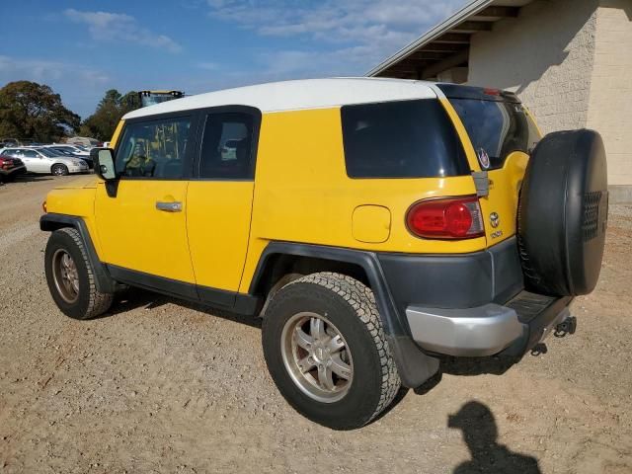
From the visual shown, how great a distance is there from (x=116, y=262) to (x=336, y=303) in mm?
2305

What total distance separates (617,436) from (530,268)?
1.07 meters

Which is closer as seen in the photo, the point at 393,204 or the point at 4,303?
the point at 393,204

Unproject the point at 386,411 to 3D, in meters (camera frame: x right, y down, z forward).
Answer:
(0.44, 1.09, 3.04)

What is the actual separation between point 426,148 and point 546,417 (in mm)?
1791

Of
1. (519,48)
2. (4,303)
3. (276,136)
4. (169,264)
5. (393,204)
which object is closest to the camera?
(393,204)

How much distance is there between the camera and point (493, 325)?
2.29 meters

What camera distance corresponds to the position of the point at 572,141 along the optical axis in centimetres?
253

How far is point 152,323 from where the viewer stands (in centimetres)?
451

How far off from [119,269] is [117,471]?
1.87 m

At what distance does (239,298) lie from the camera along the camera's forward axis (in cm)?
319

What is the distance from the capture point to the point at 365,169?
101 inches

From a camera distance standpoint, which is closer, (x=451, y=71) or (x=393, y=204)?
(x=393, y=204)

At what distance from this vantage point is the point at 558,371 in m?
3.41

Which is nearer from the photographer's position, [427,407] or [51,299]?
[427,407]

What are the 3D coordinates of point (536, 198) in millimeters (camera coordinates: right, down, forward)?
(1133, -195, 2500)

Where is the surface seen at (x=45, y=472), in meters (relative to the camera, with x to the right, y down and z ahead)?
(-1.41, 1.23, 2.55)

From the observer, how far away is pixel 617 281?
5145 millimetres

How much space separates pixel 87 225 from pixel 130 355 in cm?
123

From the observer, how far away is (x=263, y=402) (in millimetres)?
3174

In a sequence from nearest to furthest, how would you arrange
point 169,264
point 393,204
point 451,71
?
point 393,204 < point 169,264 < point 451,71

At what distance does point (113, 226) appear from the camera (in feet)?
13.0

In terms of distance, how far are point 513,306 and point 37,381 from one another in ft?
10.6
